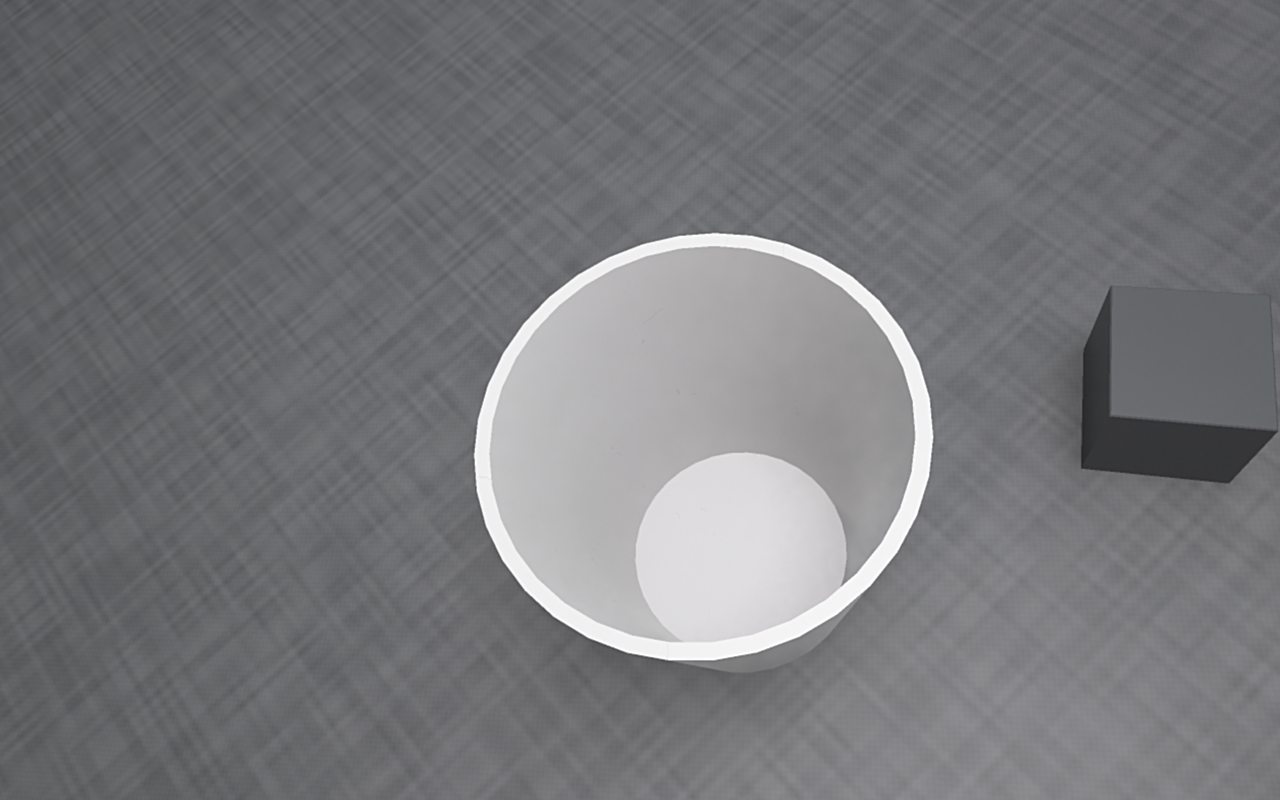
Before I do anything, I need to know how wide the cup @ column 704, row 450 is. A rough figure will do.
9 cm or so.
What's farther from the viewpoint: the cup @ column 704, row 450 or the cube @ column 1178, row 383?
The more distant is the cup.
